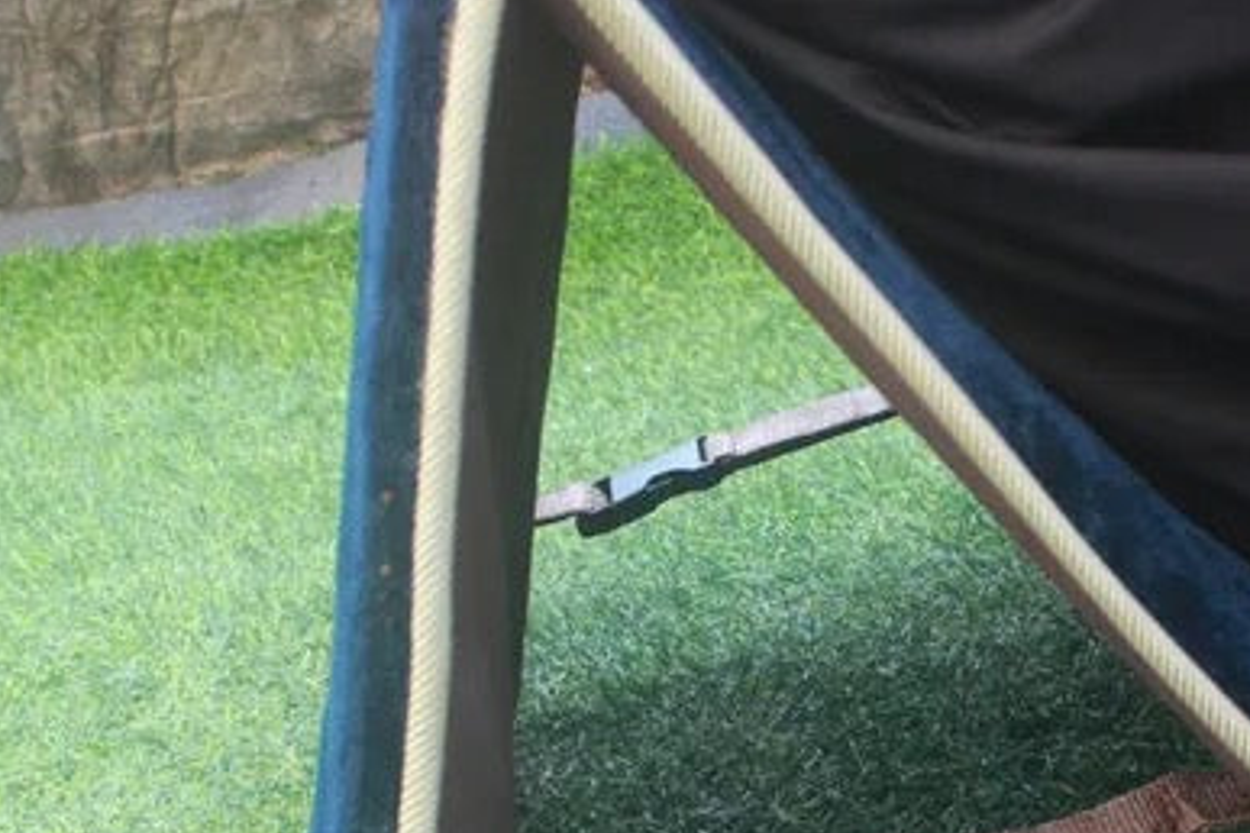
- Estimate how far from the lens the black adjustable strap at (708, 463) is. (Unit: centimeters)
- That's 130.2 centimeters.
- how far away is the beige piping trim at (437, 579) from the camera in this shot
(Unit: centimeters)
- 90.7 centimeters from the camera.
